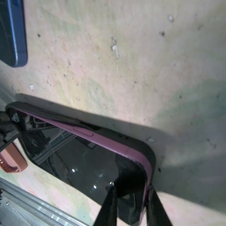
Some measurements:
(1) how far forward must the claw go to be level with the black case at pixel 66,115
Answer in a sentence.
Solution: Along the tool axis, the black case at pixel 66,115 sits beyond the tool tip by 3.9 centimeters.
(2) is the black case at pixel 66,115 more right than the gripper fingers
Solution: Nope.
